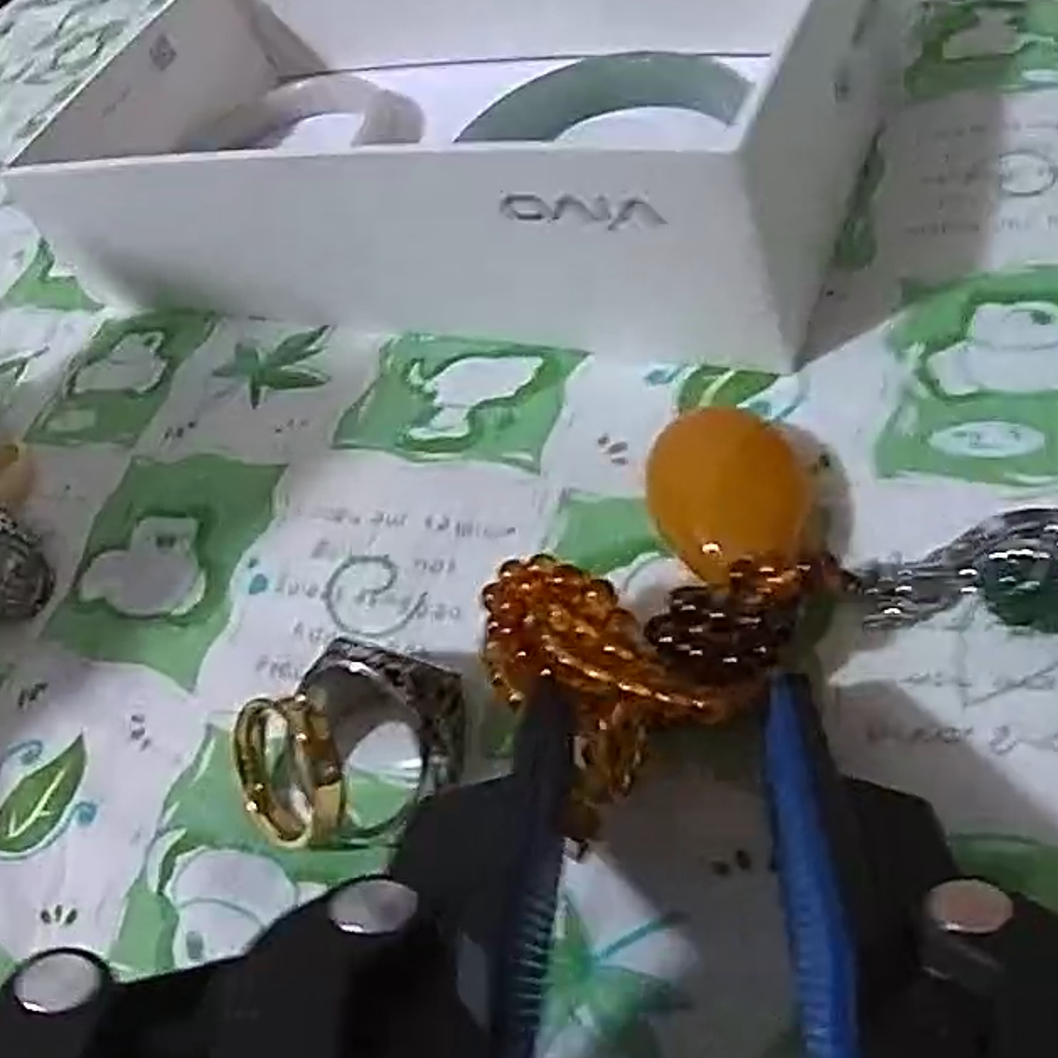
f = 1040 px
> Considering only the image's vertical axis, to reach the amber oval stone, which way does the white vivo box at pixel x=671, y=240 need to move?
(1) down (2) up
(1)
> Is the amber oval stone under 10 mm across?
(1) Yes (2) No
(2)
